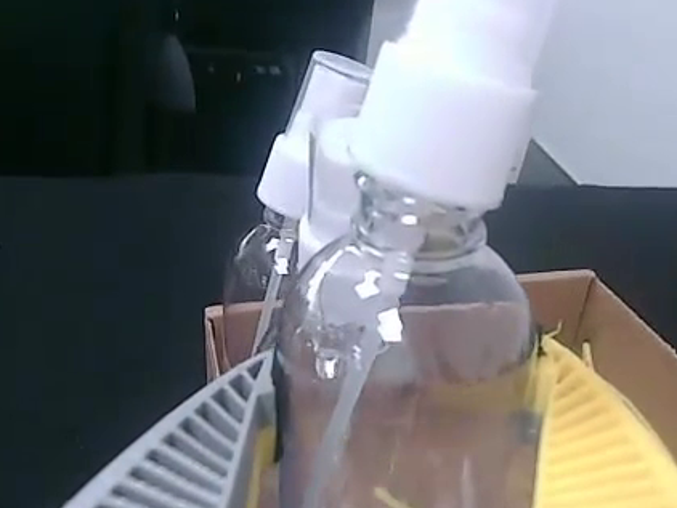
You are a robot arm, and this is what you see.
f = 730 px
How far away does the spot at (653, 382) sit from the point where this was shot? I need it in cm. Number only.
26.7
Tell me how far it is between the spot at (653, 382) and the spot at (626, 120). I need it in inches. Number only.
37.0
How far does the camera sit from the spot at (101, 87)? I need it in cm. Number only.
72.8
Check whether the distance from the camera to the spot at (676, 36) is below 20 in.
no
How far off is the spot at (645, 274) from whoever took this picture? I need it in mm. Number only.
423
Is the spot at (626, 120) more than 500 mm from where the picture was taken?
yes
